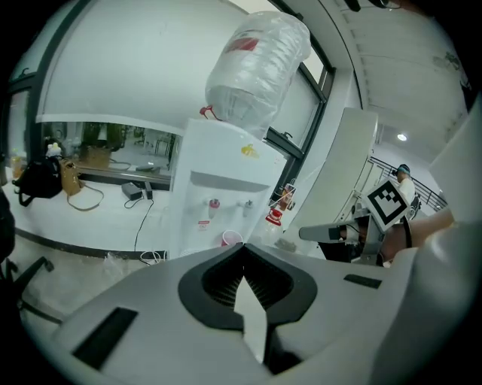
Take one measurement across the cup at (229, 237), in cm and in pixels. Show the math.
Real size: about 7.0 cm
Endpoints: (222, 237), (242, 237)
Size in the image = 242 - 222 = 20 px
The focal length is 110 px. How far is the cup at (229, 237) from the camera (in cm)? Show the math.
Depth = focal length * real size / size in the image = 110 * 7.0 / 20 = 38.5 cm
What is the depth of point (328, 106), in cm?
103.6
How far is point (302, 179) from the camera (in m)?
1.32
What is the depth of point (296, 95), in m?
0.88
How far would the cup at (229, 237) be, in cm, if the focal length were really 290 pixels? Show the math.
Depth = focal length * real size / size in the image = 290 * 7.0 / 20 = 101.5 cm
